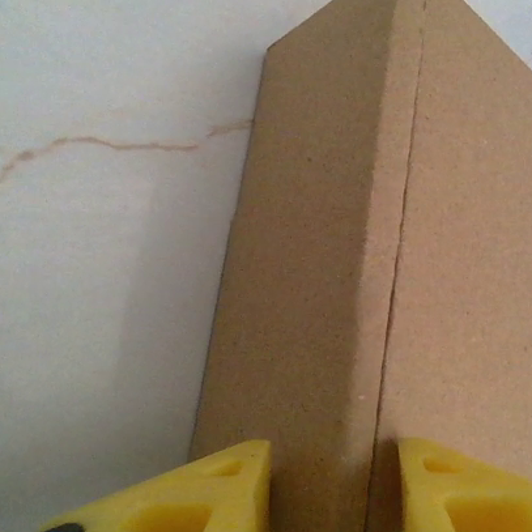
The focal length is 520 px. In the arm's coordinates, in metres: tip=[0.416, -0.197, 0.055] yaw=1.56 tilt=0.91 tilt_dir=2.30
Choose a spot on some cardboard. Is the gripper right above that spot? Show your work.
Cardboard: pixel (450, 273)
Spot straight below the gripper: (330, 467)
Gap right in the image ≈ 0.021 m
Gap up in the image ≈ 0.036 m
Image right, in the arm's axes = (cos(yaw), sin(yaw)) = (cos(1.56), sin(1.56)) = (0.011, 1.000)
Image up, in the arm's axes = (-sin(yaw), cos(yaw)) = (-1.000, 0.011)
Move = gap right * image right + gap up * image up = 0.021 * (0.011, 1.000) + 0.036 * (-1.000, 0.011) = (-0.036, 0.021) m
New position = tip + move = (0.416, -0.197) + (-0.036, 0.021) = (0.380, -0.176) m
Distance to move = sqrt((-0.036)^2 + 0.021^2) = 0.042 m
Lined up (within 0.02 m)? 0.042 >= 0.02, so no
